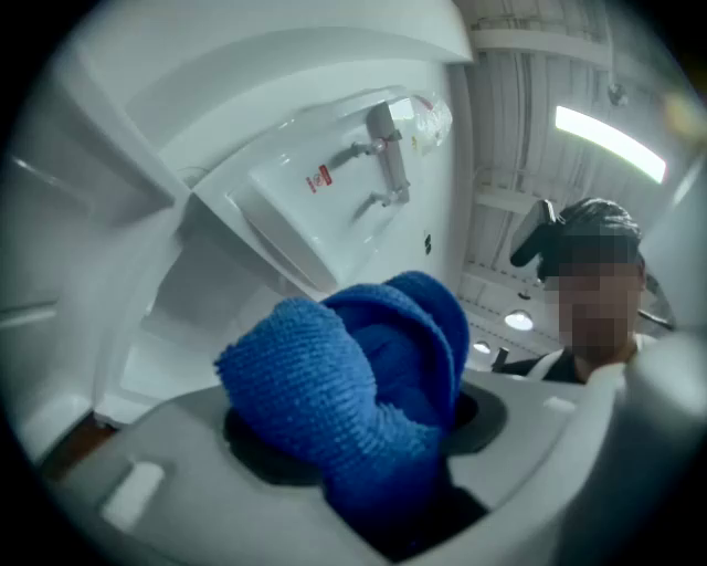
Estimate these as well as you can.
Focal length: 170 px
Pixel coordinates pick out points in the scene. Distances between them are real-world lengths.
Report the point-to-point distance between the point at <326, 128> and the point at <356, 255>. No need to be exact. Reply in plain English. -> roughly 24 centimeters
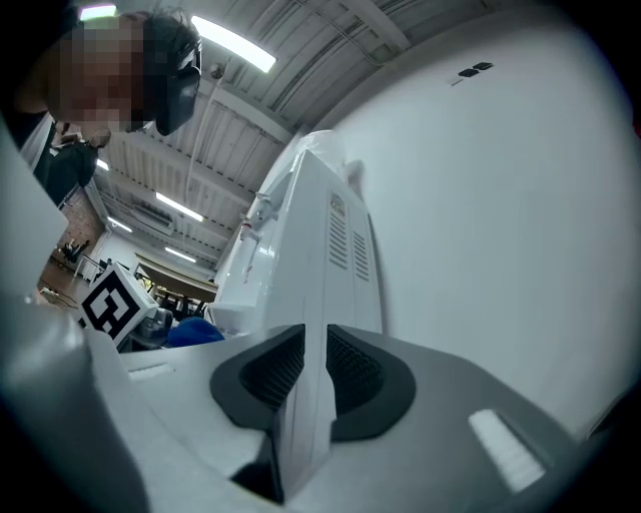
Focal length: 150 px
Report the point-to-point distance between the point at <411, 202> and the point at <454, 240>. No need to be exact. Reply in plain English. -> roughly 17 centimeters
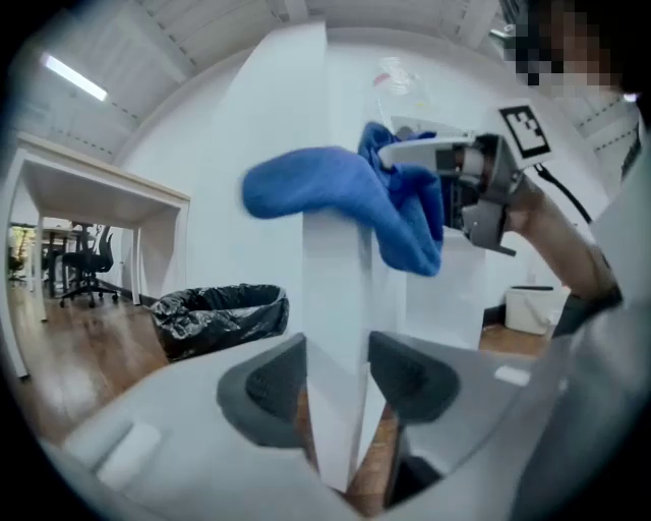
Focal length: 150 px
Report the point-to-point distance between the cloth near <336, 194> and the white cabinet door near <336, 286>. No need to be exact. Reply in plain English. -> roughly 5 centimeters
